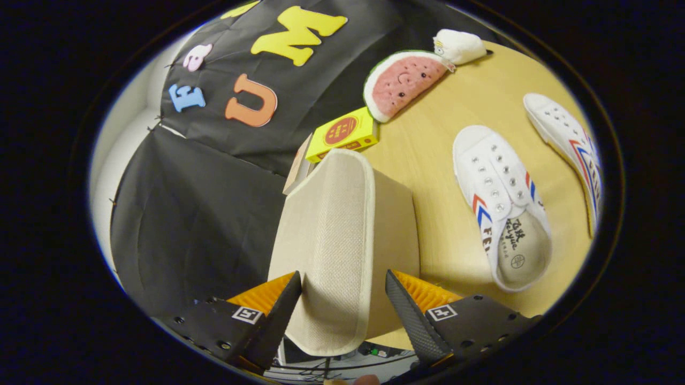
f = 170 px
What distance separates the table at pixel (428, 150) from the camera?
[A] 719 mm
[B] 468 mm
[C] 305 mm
[C]

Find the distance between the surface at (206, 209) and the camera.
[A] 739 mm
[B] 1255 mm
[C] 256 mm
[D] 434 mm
[A]

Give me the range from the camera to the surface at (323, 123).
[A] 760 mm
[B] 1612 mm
[A]

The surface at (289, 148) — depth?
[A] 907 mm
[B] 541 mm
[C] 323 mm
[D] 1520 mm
[A]

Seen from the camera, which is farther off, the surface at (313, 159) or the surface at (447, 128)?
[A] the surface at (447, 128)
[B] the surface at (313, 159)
[B]

